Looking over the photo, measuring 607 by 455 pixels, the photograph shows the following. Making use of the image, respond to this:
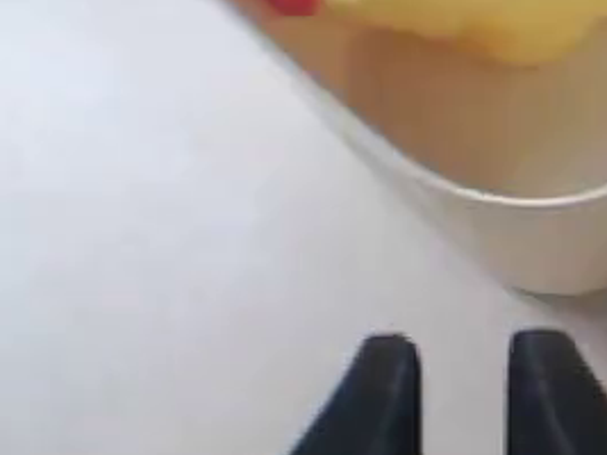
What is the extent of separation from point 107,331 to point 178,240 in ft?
0.138

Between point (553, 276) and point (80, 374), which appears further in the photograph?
point (80, 374)

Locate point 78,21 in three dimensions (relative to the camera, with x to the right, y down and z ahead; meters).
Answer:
(-0.096, -0.089, 0.496)

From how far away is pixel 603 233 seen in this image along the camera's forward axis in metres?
0.305

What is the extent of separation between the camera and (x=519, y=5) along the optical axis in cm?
36.6

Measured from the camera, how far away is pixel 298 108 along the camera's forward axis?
17.85 inches

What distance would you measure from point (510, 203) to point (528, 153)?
6.37 inches

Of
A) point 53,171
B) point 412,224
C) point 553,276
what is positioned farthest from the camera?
point 53,171

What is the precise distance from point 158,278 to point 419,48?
13.5 cm

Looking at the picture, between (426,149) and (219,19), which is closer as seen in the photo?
(426,149)

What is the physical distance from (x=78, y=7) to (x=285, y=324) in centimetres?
17.5

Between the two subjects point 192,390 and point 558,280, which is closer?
point 558,280

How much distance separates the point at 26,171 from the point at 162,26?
0.081m

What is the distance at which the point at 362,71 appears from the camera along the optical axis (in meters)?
0.448

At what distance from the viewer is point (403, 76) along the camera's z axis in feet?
1.453

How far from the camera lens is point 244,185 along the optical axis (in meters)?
0.449

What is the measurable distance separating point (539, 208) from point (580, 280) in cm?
11.1

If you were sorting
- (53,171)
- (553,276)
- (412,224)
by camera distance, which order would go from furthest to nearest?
(53,171), (412,224), (553,276)

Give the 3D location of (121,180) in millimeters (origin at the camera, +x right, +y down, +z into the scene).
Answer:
(-72, -19, 465)

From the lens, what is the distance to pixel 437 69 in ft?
1.444

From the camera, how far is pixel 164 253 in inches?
17.71

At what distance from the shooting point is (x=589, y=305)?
39.6cm

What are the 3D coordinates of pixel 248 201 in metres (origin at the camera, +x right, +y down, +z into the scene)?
(-0.021, -0.010, 0.447)
